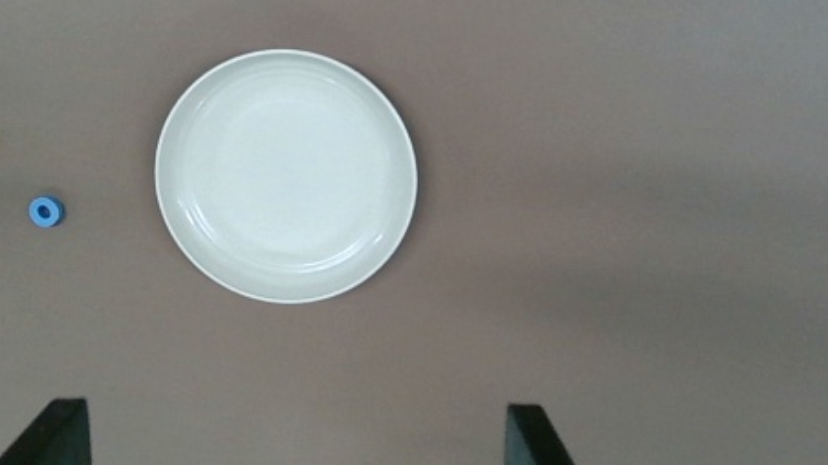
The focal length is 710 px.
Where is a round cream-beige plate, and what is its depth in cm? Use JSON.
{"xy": [286, 178], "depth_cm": 55.6}
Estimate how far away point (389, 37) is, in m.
0.530
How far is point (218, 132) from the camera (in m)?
0.550
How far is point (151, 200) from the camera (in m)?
0.574
